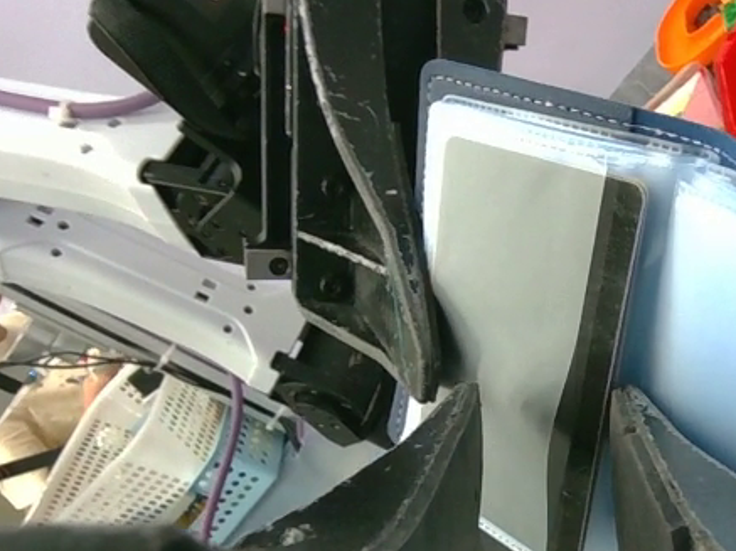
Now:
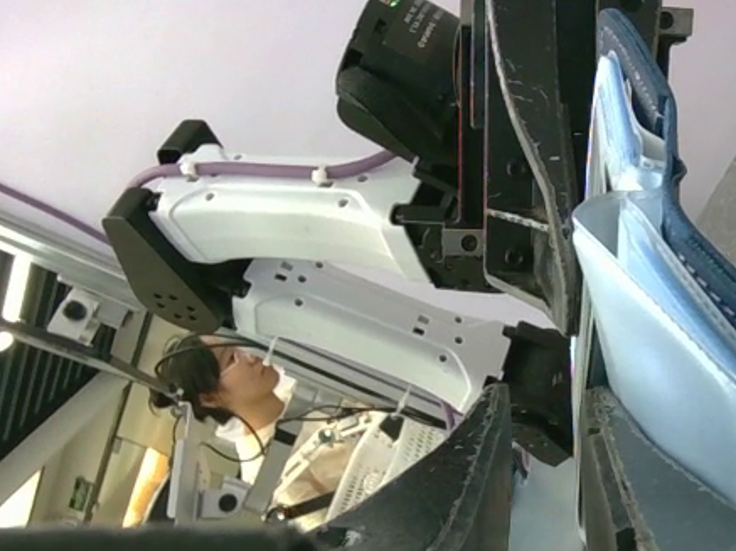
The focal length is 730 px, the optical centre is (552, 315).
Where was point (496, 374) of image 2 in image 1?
[286, 350]
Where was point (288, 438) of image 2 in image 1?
[11, 385]
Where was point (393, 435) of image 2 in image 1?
[144, 390]
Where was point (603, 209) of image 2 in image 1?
moved
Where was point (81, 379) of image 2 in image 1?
out of view
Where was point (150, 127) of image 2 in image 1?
out of view
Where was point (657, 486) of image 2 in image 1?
on the gripper
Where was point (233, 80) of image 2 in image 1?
out of view
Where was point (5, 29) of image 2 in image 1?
out of view
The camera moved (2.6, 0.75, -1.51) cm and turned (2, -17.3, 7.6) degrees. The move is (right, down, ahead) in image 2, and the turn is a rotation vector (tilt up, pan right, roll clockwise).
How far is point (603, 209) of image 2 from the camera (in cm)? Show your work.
In image 1: it moved, so can't triangulate
Depth: about 13.2 cm
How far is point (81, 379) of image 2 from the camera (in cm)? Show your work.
In image 1: out of view, so can't triangulate
Depth: about 463.0 cm
